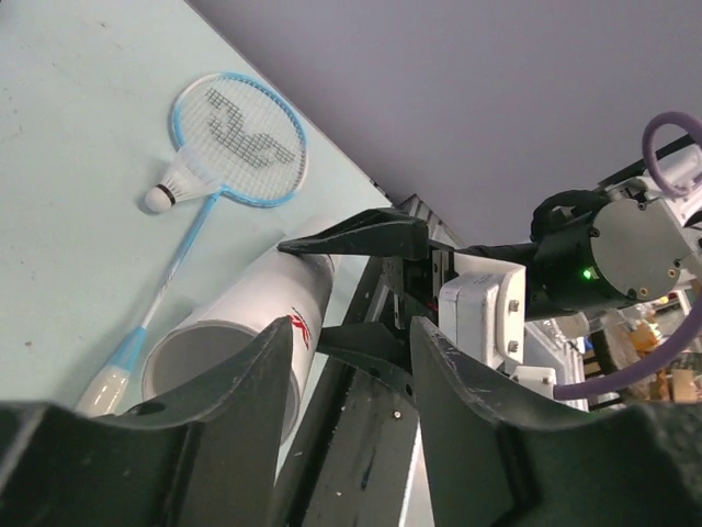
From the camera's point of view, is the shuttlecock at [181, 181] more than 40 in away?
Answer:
No.
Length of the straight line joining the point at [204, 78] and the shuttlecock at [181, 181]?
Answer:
~8.2 in.
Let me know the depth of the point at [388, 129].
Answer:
~30.3 in.
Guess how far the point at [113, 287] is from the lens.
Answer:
~15.6 in.
